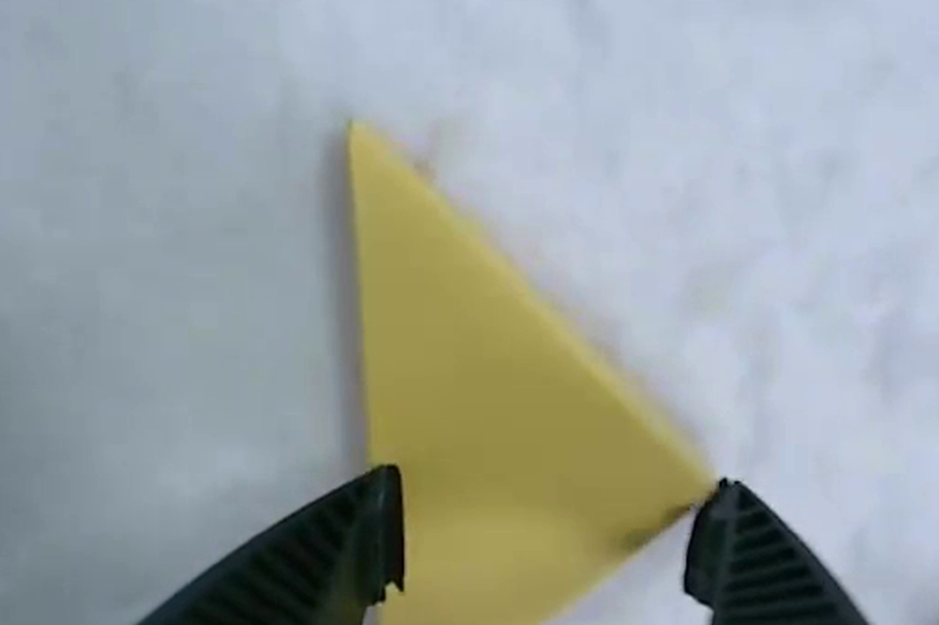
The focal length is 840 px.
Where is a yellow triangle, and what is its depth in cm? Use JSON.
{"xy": [541, 467], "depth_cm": 12.9}
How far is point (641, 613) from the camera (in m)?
0.14
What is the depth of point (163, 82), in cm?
13.2
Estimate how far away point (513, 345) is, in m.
0.12
